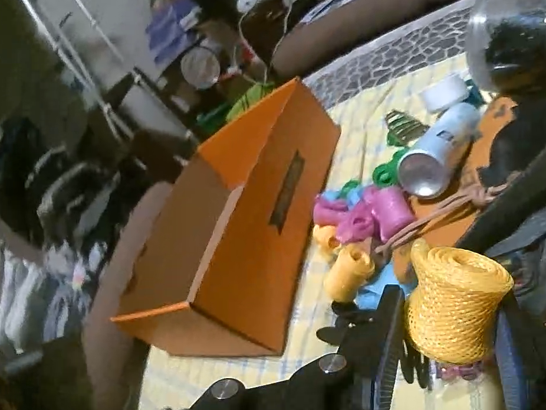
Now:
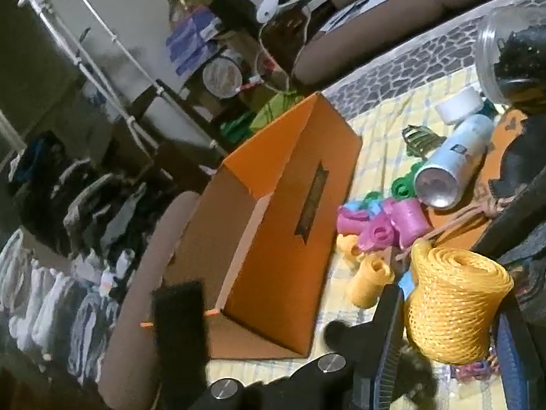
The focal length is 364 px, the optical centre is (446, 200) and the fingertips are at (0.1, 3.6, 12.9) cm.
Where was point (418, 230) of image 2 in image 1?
[400, 220]
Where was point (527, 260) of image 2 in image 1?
[518, 252]
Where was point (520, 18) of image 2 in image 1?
[512, 4]
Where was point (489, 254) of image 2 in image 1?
[481, 248]
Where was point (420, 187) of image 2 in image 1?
[404, 174]
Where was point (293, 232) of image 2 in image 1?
[267, 222]
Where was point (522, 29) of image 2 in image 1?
[514, 15]
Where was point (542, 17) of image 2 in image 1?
[536, 3]
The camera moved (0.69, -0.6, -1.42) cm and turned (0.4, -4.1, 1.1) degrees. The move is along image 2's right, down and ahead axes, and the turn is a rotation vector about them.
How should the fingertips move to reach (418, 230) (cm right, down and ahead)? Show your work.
In image 1: (400, 220)
Lens distortion: small
Without the rotation = (400, 220) rotated by (-0.4, 4.1, -1.1) degrees = (427, 223)
Parallax in x = 427 − 418 = 9 px, too small to triangulate
Estimated depth ≈ 24.5 cm
Right of the camera = (x − centre x) × depth / focal length = (418 − 446) × 24.5 / 364 = -1.9 cm
Down from the camera = (y − centre y) × depth / focal length = (230 − 200) × 24.5 / 364 = 2.0 cm
From the fingertips = (right, down, depth) − fingertips = (-1.9, 2.0, 24.5) − (0.1, 3.6, 12.9) = (-2.0, -1.6, 11.6) cm
Between the fingers? no
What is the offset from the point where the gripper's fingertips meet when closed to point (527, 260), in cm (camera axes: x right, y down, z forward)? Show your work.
In image 1: (518, 252)
Lens distortion: small
Without the rotation = (518, 252) rotated by (-0.4, 4.1, -1.1) degrees = (547, 254)
Parallax in x = 547 − 527 = 20 px
Pixels from centre = 547 − 446 = 101 px
Depth = (focal length × move right − pixels from centre × move ahead) / parallax = (364 × 0.69 − 101 × (-1.42)) / 20 = (251.16 − (-143.42)) / 20 = 394.58 / 20 = 19.7 cm
Right of the camera = (x − centre x) × depth / focal length = (527 − 446) × 19.7 / 364 = 4.4 cm
Down from the camera = (y − centre y) × depth / focal length = (260 − 200) × 19.7 / 364 = 3.2 cm
From the fingertips = (right, down, depth) − fingertips = (4.4, 3.2, 19.7) − (0.1, 3.6, 12.9) = (4.3, -0.4, 6.8) cm
Between the fingers? no
